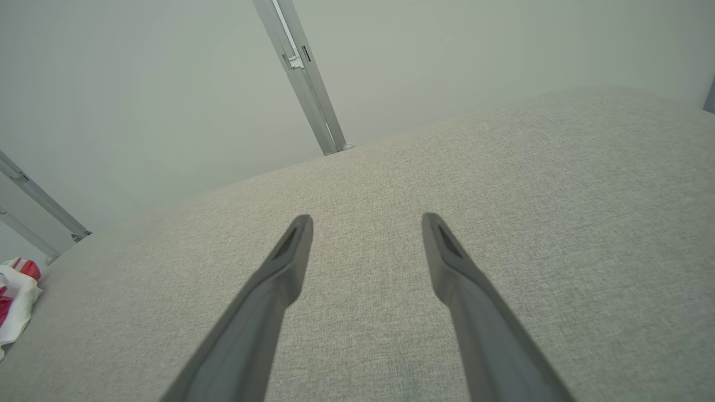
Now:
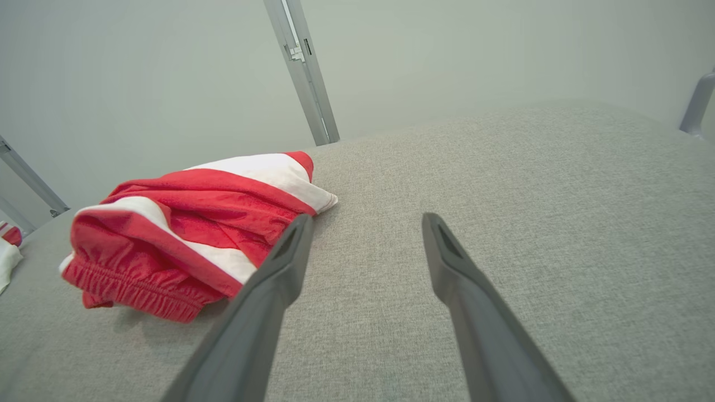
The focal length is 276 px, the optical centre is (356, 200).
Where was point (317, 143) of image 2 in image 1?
[324, 149]
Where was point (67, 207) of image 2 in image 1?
[88, 231]
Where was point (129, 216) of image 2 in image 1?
moved
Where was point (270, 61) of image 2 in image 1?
[269, 71]
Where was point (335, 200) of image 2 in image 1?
[343, 219]
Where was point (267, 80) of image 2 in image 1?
[268, 91]
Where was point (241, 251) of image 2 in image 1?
hidden
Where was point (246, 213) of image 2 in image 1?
moved
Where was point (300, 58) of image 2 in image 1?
[299, 65]
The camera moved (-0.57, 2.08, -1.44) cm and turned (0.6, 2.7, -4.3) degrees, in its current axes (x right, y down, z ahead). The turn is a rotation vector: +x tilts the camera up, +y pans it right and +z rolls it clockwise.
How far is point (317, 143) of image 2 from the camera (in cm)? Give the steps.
In image 1: (324, 149)
Lens distortion: small
Without the rotation = (324, 149) rotated by (-0.6, -2.7, 4.3) degrees = (315, 149)
Disparity in y = 149 − 143 = 6 px, too small to triangulate
Depth ≈ 78.9 cm
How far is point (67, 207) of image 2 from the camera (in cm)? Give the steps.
In image 1: (88, 231)
Lens distortion: too large to triangulate
Depth ≈ 96.0 cm
